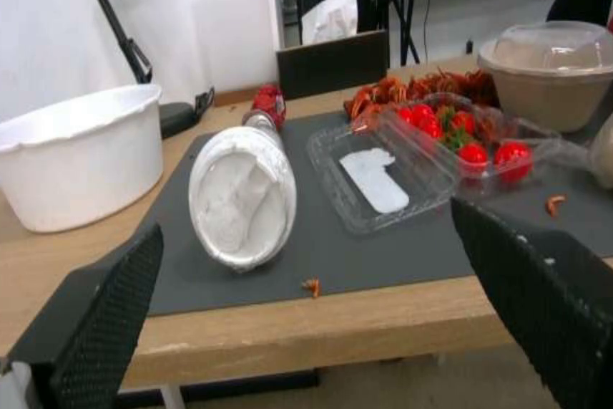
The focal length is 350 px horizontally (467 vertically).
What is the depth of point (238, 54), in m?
0.78
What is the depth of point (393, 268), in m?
0.28
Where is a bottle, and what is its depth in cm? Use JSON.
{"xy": [242, 197], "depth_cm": 27.4}
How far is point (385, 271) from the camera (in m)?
0.28
